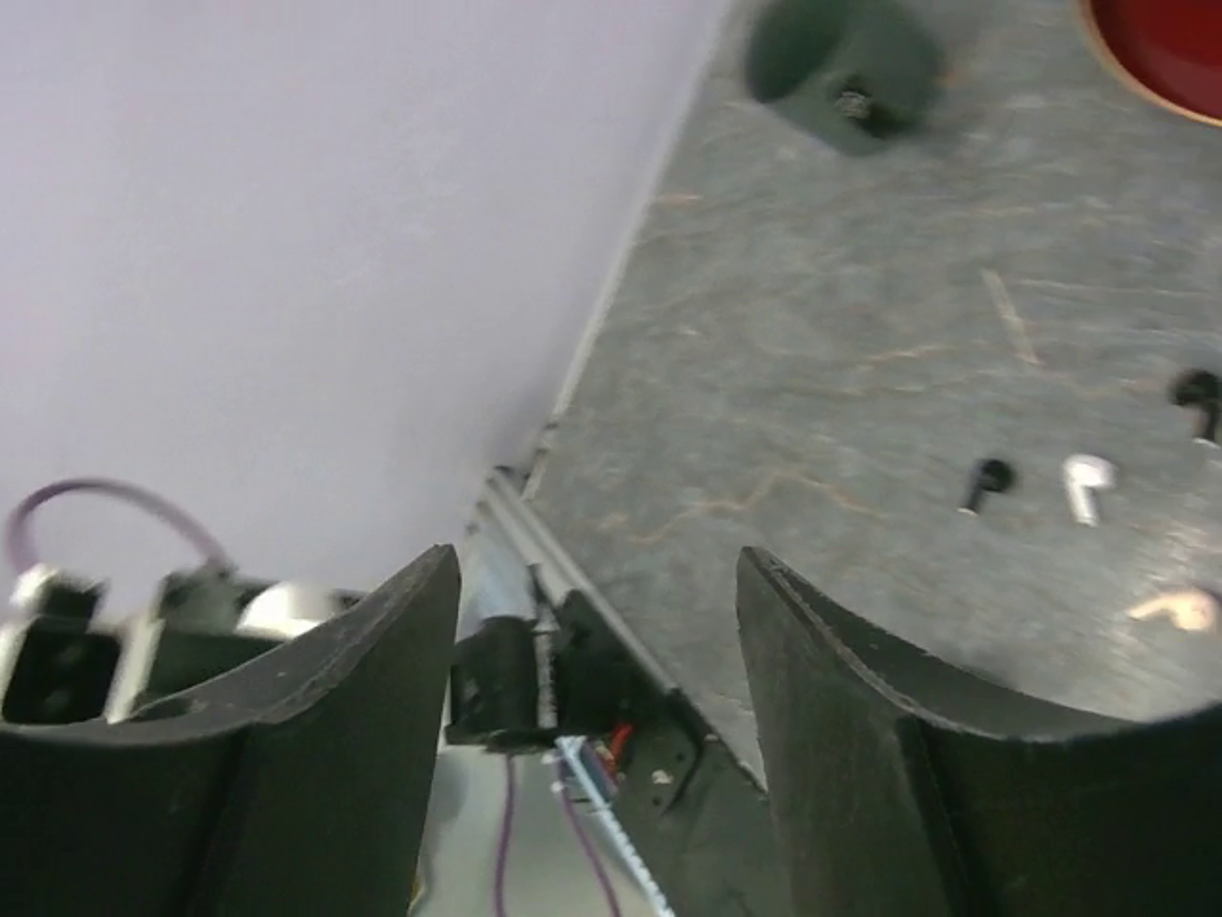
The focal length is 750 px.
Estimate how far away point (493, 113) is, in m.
0.655
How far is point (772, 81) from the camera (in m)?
0.471
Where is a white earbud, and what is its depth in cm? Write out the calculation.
Location: (1089, 472)
Endpoints: (1090, 455), (1090, 524)
Apparent span = 524 - 455 = 69 px
Physical span ≈ 3.2 cm
Distance = focal length · physical span / apparent span = 750 · 3.2 / 69 = 34.8 cm
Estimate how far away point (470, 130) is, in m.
0.652
